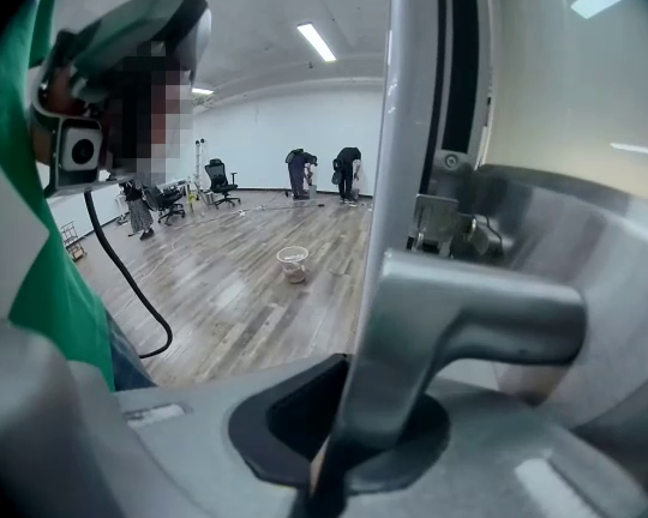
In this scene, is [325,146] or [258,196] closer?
[325,146]

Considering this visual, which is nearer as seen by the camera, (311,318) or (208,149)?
(311,318)

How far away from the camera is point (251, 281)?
5.504 feet

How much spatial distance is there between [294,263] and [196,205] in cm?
452.7

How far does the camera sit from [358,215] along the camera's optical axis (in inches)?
122.56

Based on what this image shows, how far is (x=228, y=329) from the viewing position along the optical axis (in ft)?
4.001

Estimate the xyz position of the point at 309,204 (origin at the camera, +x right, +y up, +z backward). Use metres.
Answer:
(-0.324, 1.140, -3.730)

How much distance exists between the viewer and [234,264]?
6.377 feet

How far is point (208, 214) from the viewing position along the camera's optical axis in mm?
3632

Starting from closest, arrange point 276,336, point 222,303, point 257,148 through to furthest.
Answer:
point 276,336 < point 222,303 < point 257,148

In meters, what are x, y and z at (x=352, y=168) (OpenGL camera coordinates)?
(0.566, 1.930, -3.593)

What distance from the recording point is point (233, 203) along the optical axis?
3998 millimetres

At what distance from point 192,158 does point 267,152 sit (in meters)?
2.490

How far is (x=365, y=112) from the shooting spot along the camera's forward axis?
3319 millimetres

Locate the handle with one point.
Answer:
(465,315)

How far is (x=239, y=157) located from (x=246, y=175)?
1.808 ft

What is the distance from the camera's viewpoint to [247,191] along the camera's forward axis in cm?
519.8

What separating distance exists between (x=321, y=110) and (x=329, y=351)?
15.478 feet
